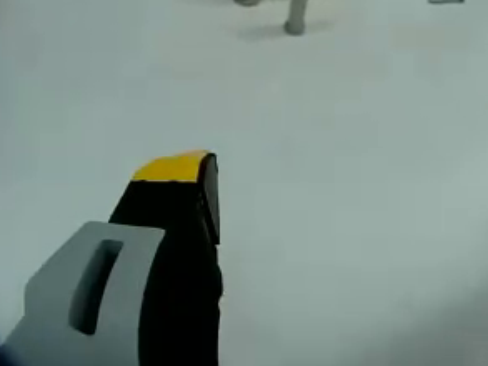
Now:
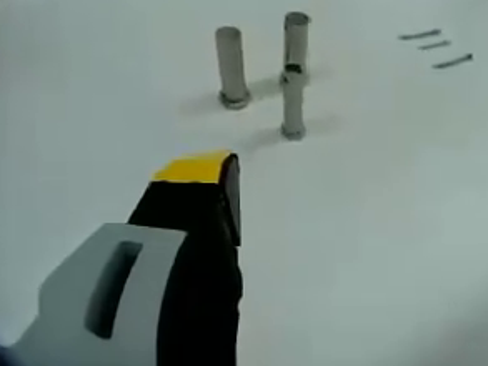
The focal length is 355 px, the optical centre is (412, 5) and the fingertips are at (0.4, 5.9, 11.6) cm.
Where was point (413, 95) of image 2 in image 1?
[406, 21]
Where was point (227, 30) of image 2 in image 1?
out of view
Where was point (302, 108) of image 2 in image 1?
[305, 13]
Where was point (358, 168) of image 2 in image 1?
[348, 66]
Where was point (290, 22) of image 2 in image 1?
out of view
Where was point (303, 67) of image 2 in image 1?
out of view
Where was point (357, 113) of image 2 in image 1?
[353, 23]
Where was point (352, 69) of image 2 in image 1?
out of view
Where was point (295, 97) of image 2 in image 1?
[300, 2]
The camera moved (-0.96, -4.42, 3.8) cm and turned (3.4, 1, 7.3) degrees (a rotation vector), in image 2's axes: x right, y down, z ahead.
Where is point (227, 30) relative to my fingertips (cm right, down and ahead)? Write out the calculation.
In image 1: out of view, so can't triangulate
Estimated depth: about 22.2 cm
Right of the camera: about -12.9 cm
Down from the camera: about 1.8 cm
From the fingertips = (right, down, depth) - fingertips = (-12.9, 1.8, 22.2) - (0.4, 5.9, 11.6) = (-13.3, -4.1, 10.6) cm
Is that point where the fingertips would close? no
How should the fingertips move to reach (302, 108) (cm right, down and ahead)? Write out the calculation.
In image 1: (305, 13)
Lens distortion: too large to triangulate
Estimated depth: about 22.6 cm
Right of the camera: about -7.5 cm
Down from the camera: about 7.0 cm
From the fingertips = (right, down, depth) - fingertips = (-7.5, 7.0, 22.6) - (0.4, 5.9, 11.6) = (-7.9, 1.1, 11.0) cm
Is that point where the fingertips would close? no
